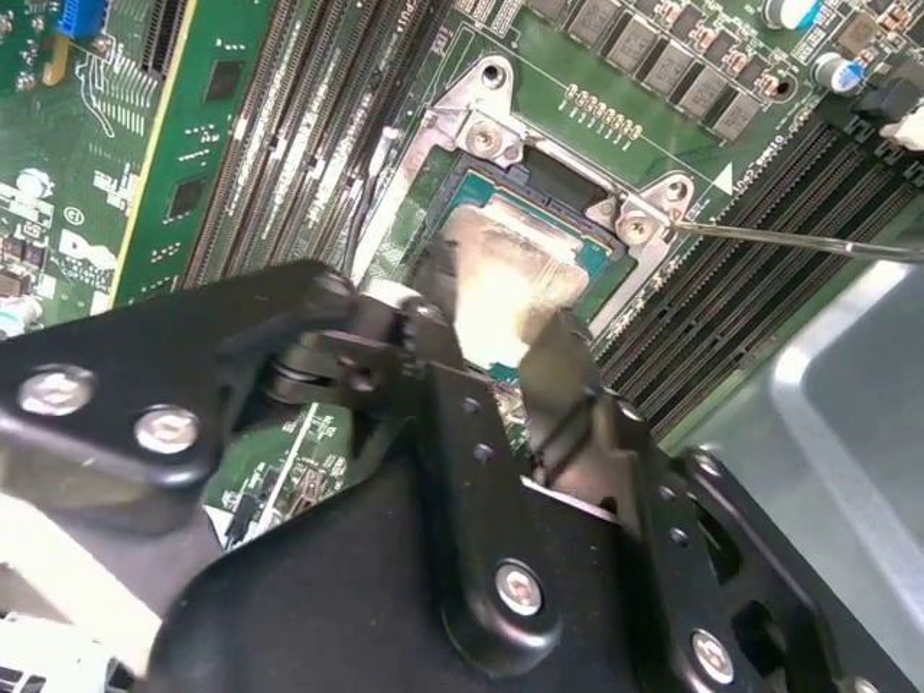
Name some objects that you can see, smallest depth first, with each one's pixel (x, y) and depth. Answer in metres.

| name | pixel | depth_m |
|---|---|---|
| black memory slot | [160, 58] | 0.126 |
| silver capacitor | [835, 72] | 0.127 |
| metal CPU socket bracket | [475, 117] | 0.136 |
| green circuit board | [109, 163] | 0.148 |
| silver capacitor | [33, 182] | 0.150 |
| gray metal panel | [827, 435] | 0.155 |
| green circuit board | [298, 465] | 0.212 |

